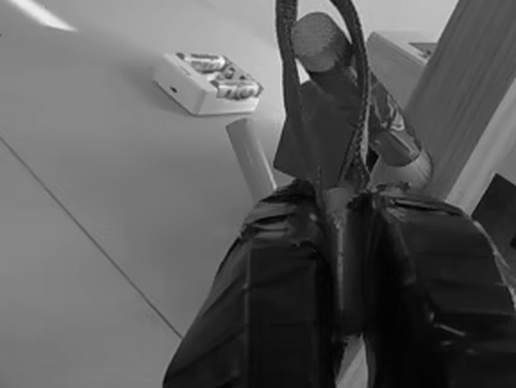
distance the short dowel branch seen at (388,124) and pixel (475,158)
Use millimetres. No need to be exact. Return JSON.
{"result_mm": 35}
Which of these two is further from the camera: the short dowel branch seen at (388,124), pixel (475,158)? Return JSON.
{"result": "pixel (475,158)"}
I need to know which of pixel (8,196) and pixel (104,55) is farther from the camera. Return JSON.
{"result": "pixel (104,55)"}
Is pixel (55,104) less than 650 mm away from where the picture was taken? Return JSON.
{"result": true}
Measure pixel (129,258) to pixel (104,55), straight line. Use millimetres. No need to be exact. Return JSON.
{"result_mm": 242}
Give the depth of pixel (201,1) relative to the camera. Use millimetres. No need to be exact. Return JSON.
{"result_mm": 753}
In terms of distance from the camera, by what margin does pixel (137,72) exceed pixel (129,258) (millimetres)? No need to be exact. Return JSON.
{"result_mm": 190}
